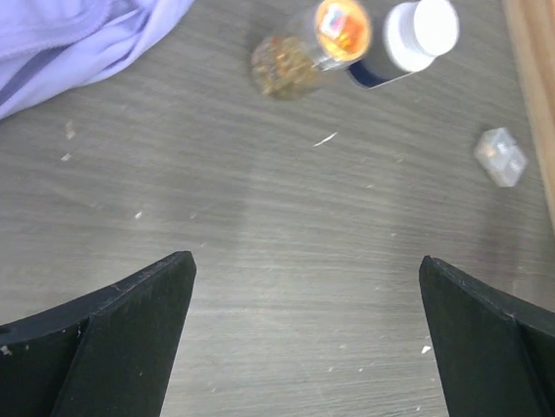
Along its longest axis, the white-capped bottle at x=417, y=33 measures 3.5 inches.
The real width of the white-capped bottle at x=417, y=33 is roughly 1.8 inches.
Between the lavender garment at x=66, y=33 and the white-capped bottle at x=417, y=33, the more distant from the lens is the white-capped bottle.
